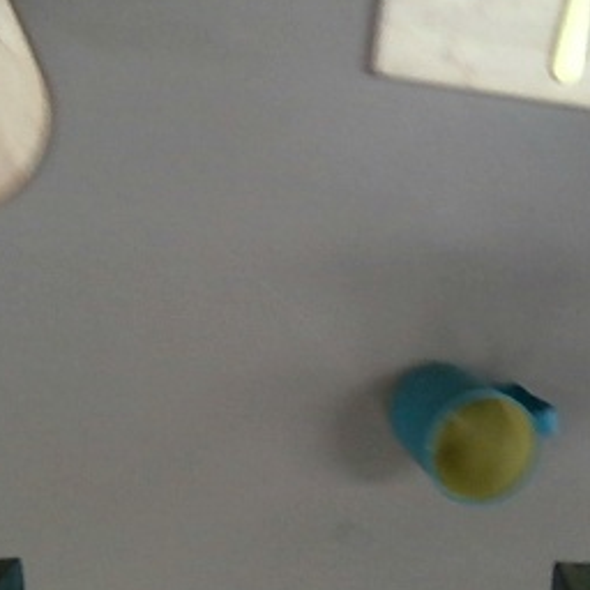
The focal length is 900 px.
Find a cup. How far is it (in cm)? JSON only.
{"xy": [471, 432], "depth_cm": 65.9}
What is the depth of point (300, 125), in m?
0.644
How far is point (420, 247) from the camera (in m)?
0.683
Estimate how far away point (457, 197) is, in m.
0.684
